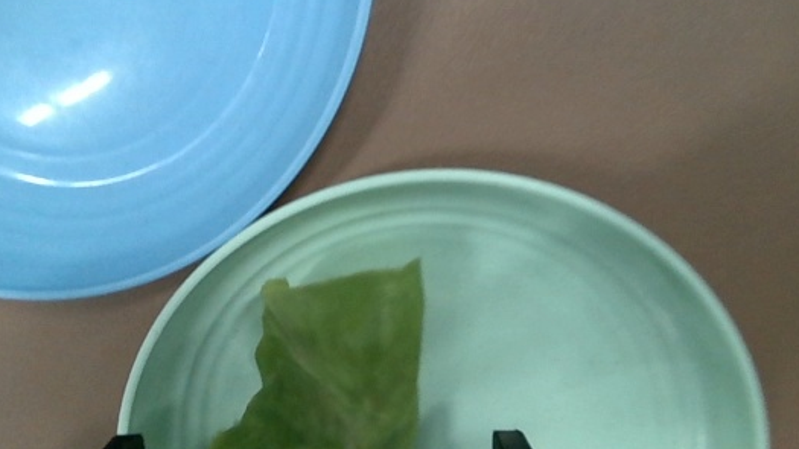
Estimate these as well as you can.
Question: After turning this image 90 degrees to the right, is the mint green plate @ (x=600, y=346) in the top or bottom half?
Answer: bottom

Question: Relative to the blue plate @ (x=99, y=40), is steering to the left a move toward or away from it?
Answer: toward

